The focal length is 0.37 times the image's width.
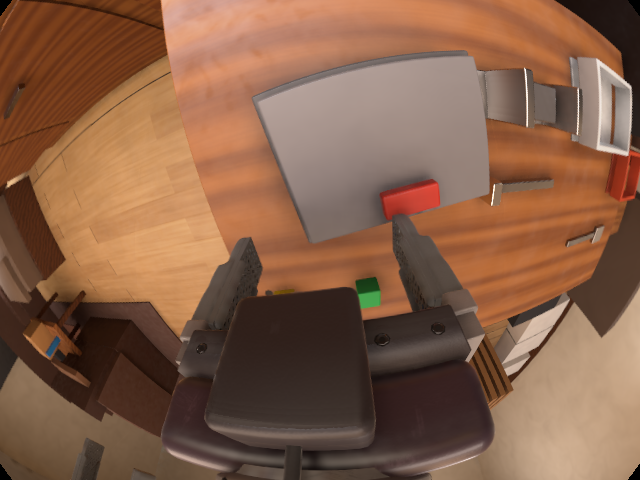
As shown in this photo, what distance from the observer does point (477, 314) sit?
0.327 meters

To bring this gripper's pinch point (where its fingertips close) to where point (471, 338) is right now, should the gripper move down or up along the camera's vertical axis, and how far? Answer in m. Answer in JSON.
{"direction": "down", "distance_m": 0.032}

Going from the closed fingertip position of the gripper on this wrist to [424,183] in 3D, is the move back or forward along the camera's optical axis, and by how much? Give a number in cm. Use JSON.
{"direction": "back", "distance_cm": 2.0}

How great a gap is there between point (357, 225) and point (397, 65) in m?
0.113

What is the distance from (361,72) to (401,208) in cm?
8.9

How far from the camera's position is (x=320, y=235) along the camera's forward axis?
17.1 centimetres

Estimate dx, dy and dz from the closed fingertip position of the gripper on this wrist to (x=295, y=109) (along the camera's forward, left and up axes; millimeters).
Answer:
(-33, 17, 80)

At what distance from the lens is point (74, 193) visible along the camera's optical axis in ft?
3.031

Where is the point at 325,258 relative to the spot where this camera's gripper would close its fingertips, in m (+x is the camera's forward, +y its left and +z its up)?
(0.100, -0.004, -0.018)

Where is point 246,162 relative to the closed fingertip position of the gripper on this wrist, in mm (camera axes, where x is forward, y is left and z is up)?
(43, 70, 73)

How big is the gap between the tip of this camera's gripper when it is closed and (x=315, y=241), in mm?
16

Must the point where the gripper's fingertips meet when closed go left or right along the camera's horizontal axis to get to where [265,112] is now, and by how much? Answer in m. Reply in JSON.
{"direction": "left", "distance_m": 0.035}

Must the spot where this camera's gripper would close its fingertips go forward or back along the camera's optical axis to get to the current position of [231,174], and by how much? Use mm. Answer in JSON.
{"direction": "forward", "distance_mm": 48}

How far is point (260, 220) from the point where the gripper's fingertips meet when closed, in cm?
10.0

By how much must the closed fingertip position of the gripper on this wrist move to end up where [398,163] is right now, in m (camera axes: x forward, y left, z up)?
(-0.015, -0.049, 0.052)

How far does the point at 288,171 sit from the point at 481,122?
14.1 centimetres

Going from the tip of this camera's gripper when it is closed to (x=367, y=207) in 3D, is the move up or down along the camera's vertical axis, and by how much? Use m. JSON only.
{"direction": "up", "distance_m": 0.025}

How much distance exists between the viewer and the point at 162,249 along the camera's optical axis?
1.155 meters

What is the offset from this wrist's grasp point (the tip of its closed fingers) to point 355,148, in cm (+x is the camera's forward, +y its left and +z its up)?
(-2.0, -2.0, 5.9)

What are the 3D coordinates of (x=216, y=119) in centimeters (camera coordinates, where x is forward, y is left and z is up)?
(17.8, 9.3, 10.8)
